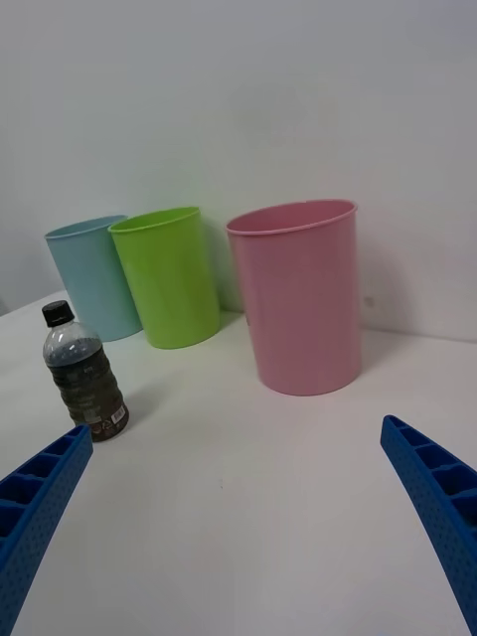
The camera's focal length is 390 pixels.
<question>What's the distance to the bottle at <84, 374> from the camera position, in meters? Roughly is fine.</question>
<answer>0.46 m, roughly.</answer>
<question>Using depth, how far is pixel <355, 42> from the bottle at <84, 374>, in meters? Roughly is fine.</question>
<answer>It's about 0.52 m.</answer>
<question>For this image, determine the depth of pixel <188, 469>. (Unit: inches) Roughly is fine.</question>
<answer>About 17 in.</answer>
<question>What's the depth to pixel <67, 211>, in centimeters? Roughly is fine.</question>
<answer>100 cm from the camera.</answer>
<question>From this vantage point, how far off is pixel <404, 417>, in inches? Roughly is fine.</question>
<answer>Pixel <404, 417> sits about 17 in away.</answer>
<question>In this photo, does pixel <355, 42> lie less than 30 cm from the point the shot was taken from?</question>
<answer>no</answer>
